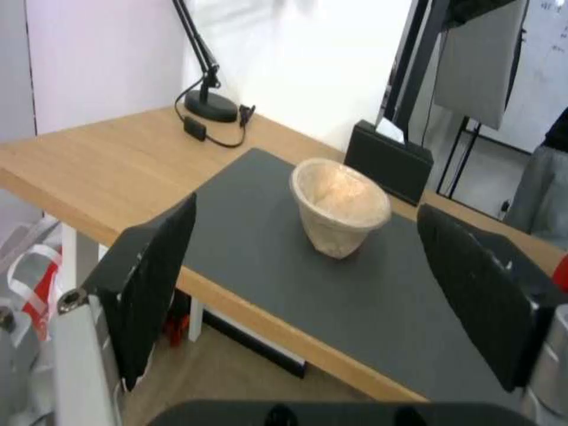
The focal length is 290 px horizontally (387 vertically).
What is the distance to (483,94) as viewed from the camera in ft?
5.469

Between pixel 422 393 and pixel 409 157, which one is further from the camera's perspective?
pixel 409 157

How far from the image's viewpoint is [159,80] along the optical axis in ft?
3.295

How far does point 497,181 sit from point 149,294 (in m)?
3.219

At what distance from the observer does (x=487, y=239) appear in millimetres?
95

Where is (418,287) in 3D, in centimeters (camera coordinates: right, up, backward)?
(20.7, -8.4, -43.9)

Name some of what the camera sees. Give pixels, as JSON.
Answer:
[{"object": "beige bowl", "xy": [339, 207]}]

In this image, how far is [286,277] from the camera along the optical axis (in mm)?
377

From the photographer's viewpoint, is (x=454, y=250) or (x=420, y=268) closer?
(x=454, y=250)

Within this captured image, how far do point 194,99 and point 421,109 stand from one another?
2.580m

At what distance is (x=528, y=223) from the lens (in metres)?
1.260

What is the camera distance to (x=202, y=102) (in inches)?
30.42

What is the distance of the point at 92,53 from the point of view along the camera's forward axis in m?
0.863

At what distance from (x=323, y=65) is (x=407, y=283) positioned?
0.600 metres

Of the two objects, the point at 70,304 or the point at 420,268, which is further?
the point at 420,268

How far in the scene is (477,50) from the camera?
1.638 m

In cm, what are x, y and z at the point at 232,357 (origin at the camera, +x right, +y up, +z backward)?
(-21.6, -45.7, -121.7)

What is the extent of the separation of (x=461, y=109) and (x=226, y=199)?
6.225 ft
